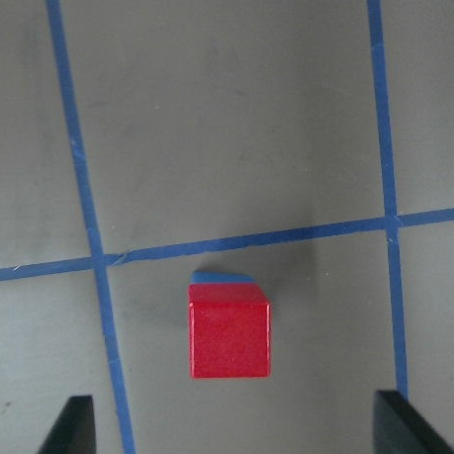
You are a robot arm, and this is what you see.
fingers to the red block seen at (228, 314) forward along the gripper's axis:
0.116 m
